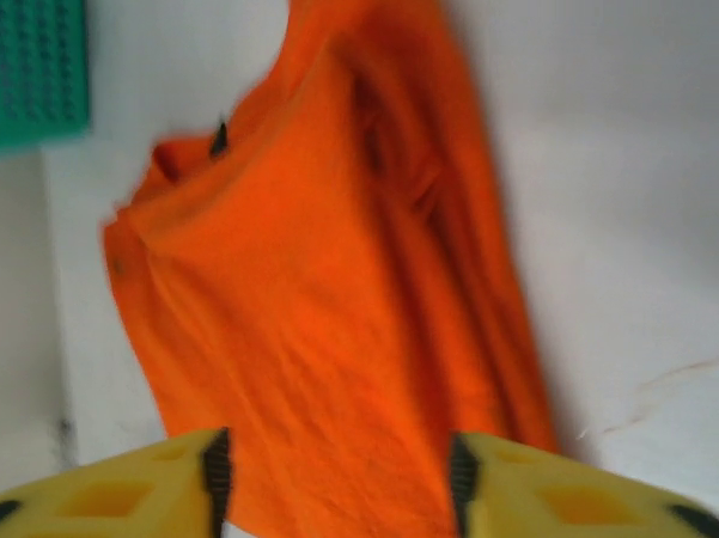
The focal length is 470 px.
> Distance of the orange t-shirt at (311, 310) from the gripper fingertips? (Unit: mm)
96 millimeters.
> How far is it, along the gripper's heading, from the fingertips to the teal basket at (19, 69)? (Unit: mm)
280 millimeters.
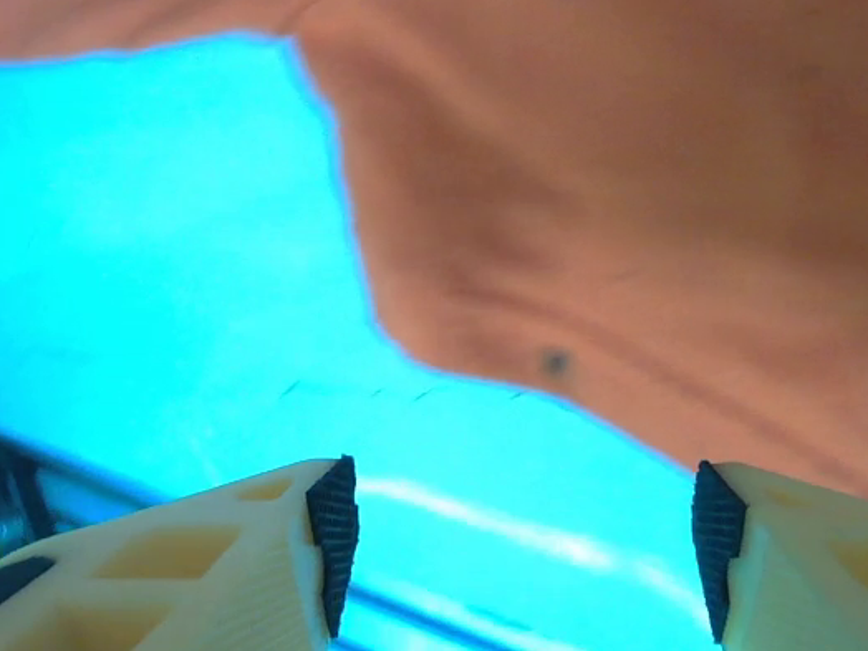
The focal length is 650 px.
> Distance of the orange t-shirt at (736, 111) from the gripper fingertips? (Unit: mm)
75 millimeters.
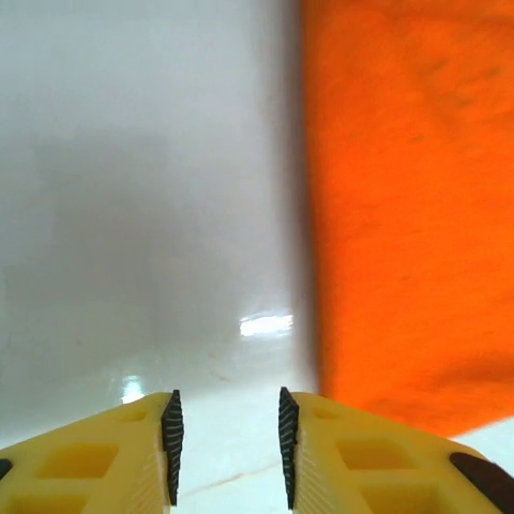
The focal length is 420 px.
> Distance of the orange cloth at (437, 214) from the gripper fingertips? (Unit: mm)
85 millimeters.
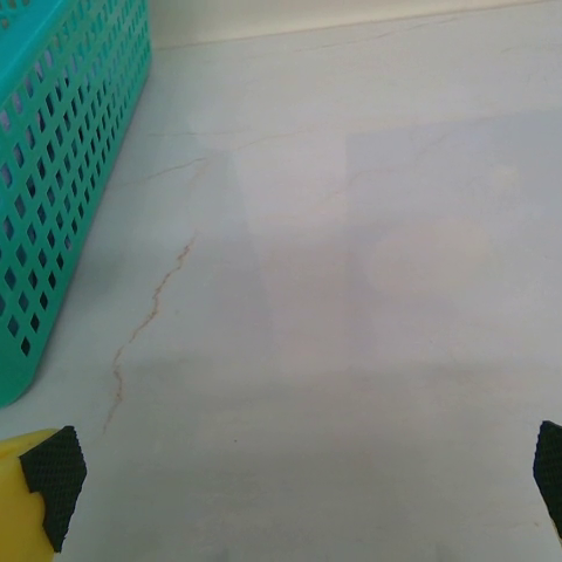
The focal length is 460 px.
> Distance of the teal basket at (16, 199) from the gripper fingertips? (Unit: mm)
133 millimeters.
